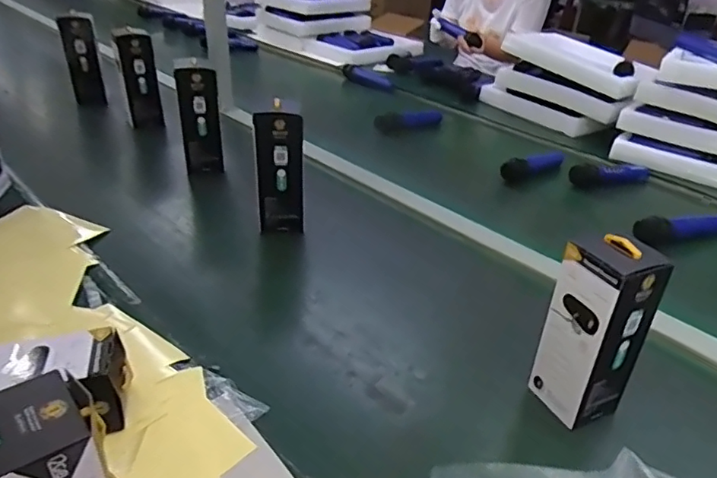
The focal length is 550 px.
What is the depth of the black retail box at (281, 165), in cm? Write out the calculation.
Edges: (278, 111), (278, 231)
Real size ≈ 19.5 cm
Apparent size = 231 − 111 = 120 px
Depth = focal length × real size ÷ apparent size = 550 × 19.5 ÷ 120 = 89.4 cm
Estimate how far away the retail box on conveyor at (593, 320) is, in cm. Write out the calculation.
Edges: (636, 238), (562, 423)
Real size ≈ 21.4 cm
Apparent size = √((636 − 562)² + (423 − 238)²) = 199 px
Depth = focal length × real size ÷ apparent size = 550 × 21.4 ÷ 199 = 59.1 cm
